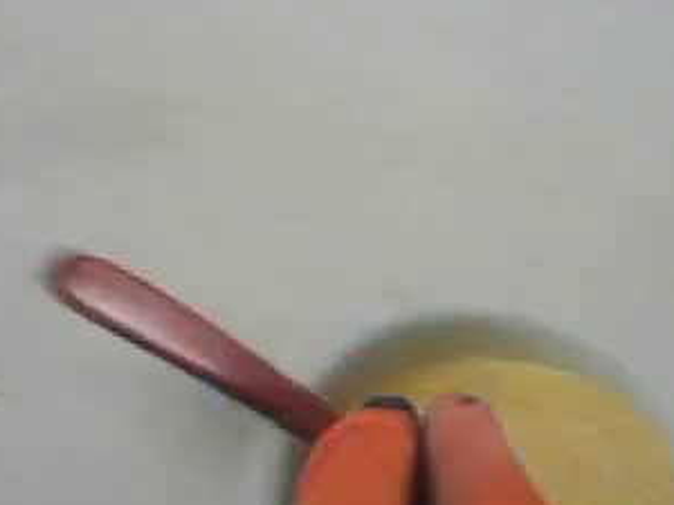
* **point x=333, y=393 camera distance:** 27 centimeters
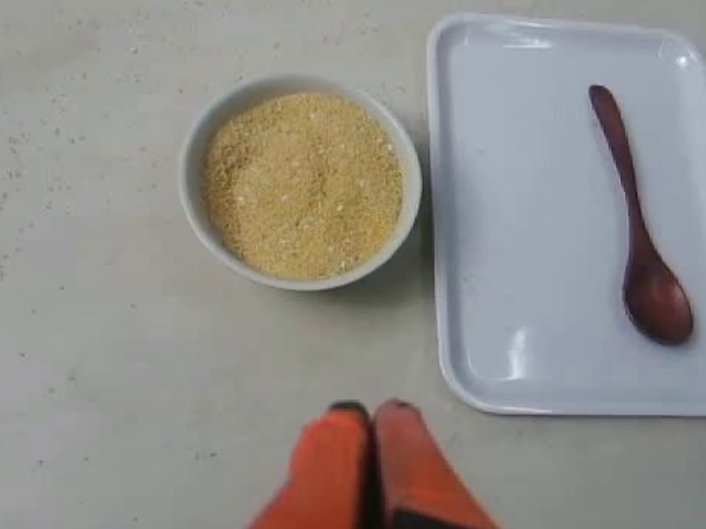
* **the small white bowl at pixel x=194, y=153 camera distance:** 40 centimeters
